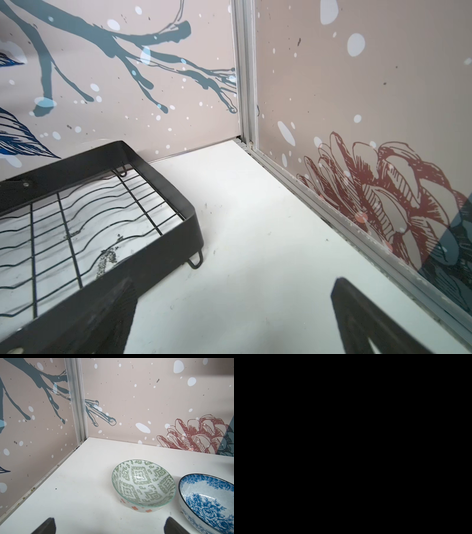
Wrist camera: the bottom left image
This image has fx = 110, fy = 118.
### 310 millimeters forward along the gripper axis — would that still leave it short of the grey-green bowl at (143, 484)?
No.

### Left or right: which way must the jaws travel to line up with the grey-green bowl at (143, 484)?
Right.

